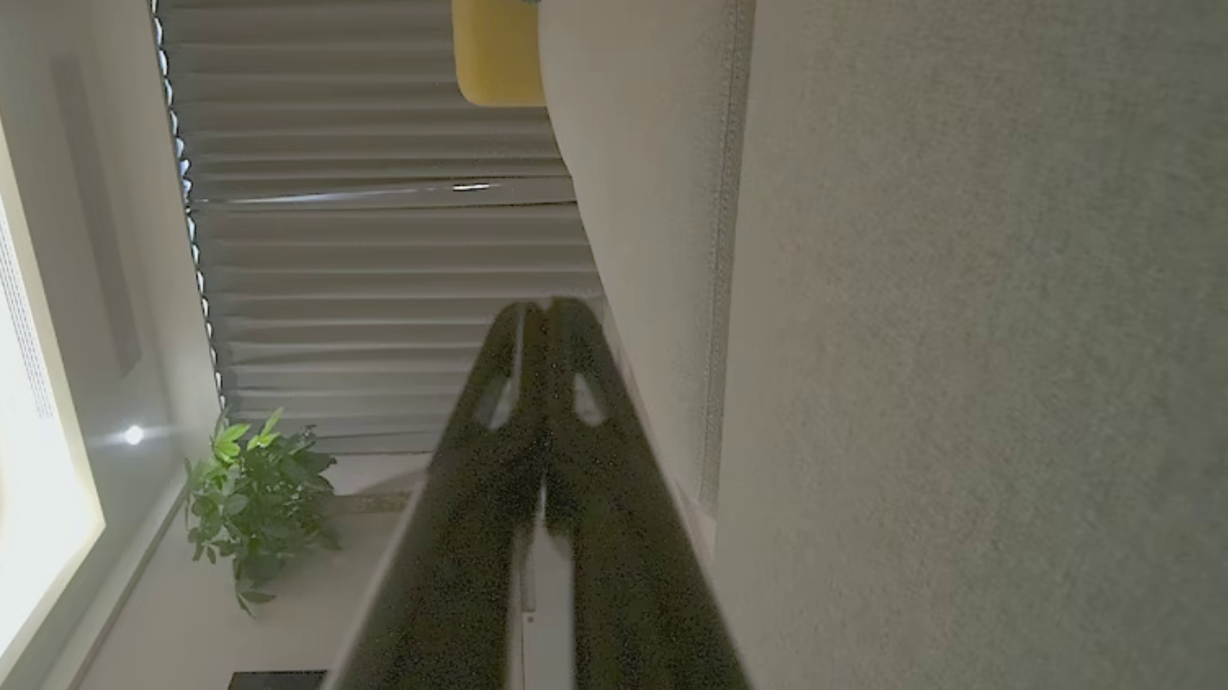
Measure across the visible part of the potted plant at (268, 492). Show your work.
True size ≈ 68.8 cm
Edge pixels: (194, 550), (320, 453)
Apparent size = sqrt((320 - 194)^2 + (550 - 453)^2) = 159 px
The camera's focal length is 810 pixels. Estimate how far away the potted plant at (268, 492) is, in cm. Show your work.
Distance from the camera = focal length * true size / apparent size = 810 * 68.8 / 159 = 350.5 cm
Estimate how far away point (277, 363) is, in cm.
427.7
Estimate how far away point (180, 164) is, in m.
3.87
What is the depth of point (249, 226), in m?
4.01
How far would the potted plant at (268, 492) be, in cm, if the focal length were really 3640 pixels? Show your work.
Distance from the camera = focal length * true size / apparent size = 3640 * 68.8 / 159 = 1575.0 cm
